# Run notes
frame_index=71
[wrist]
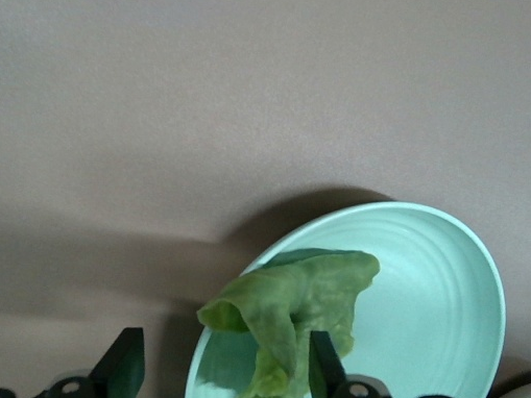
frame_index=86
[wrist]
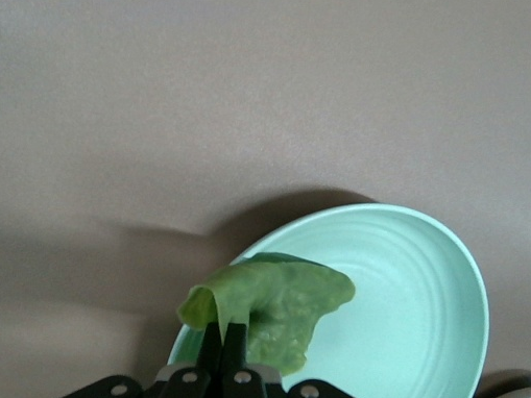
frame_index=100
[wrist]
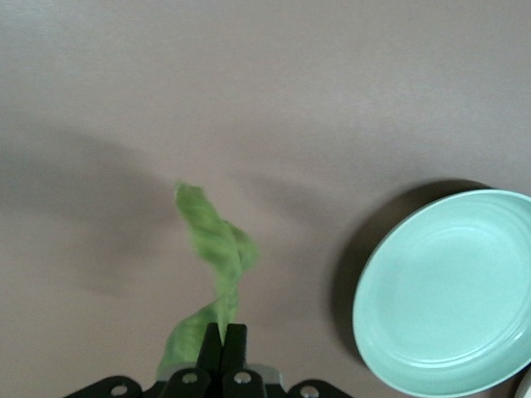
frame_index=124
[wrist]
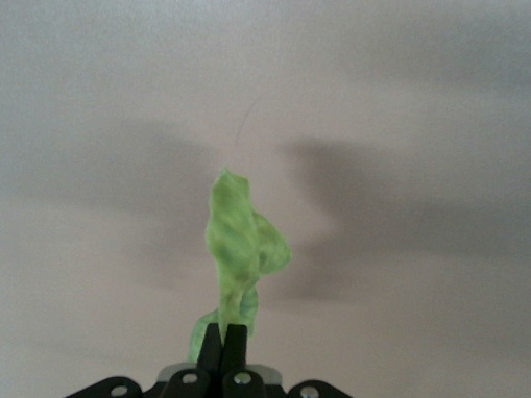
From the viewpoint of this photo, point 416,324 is 30 cm away.
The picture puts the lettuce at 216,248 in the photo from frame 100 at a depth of 16 cm.
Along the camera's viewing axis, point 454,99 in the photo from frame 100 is 32 cm out.
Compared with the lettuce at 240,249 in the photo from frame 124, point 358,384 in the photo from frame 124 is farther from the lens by 13 cm.
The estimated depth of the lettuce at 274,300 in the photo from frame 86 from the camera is 17 cm.
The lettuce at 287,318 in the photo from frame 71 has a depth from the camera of 16 cm.
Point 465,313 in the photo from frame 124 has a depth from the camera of 29 cm.
